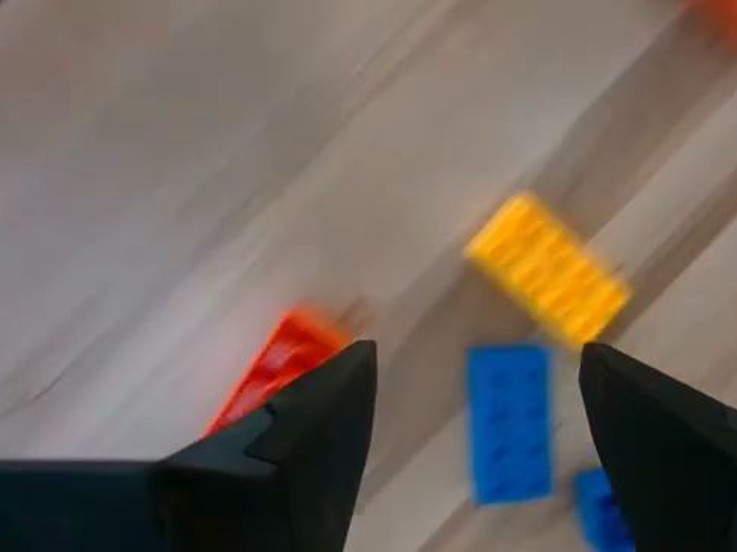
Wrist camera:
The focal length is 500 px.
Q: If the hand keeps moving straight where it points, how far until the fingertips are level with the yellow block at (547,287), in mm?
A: 94 mm
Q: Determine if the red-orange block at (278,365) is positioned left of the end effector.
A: yes
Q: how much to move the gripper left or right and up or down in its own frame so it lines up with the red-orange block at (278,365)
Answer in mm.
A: left: 76 mm / down: 44 mm
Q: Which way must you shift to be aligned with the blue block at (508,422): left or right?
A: right
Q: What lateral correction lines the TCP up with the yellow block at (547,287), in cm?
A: right: 3.2 cm
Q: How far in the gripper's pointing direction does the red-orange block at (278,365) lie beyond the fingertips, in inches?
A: 3.1 in
